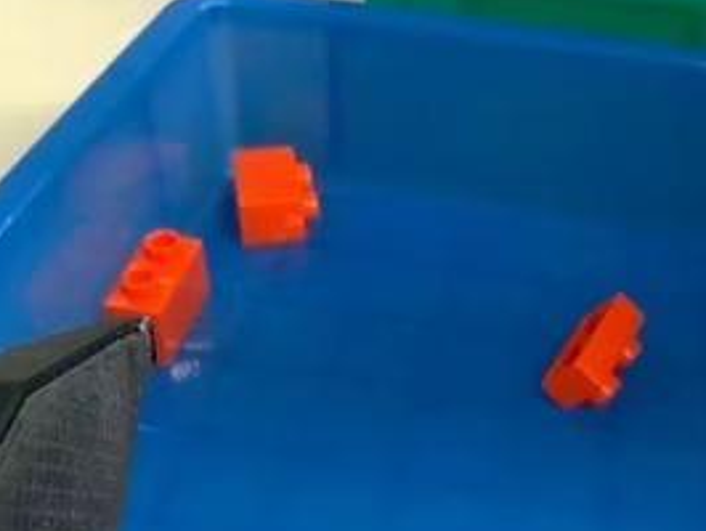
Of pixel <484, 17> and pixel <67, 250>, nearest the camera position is pixel <67, 250>.
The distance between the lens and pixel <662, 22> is 29.6 centimeters.
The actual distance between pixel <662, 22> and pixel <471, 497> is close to 15.1 centimeters.
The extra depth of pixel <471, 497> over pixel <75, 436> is 15.2 centimeters.
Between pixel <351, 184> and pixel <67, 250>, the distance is 11.1 centimeters.
